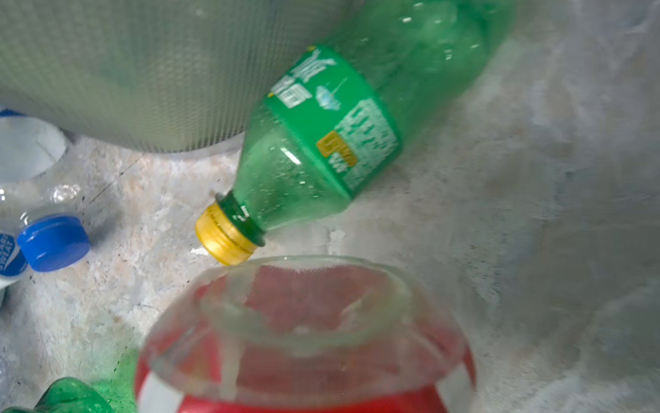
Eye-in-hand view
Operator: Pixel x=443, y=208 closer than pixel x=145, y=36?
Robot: No.
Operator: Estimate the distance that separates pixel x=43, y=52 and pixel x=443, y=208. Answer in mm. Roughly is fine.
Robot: 171
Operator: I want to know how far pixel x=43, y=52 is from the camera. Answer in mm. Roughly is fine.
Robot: 97
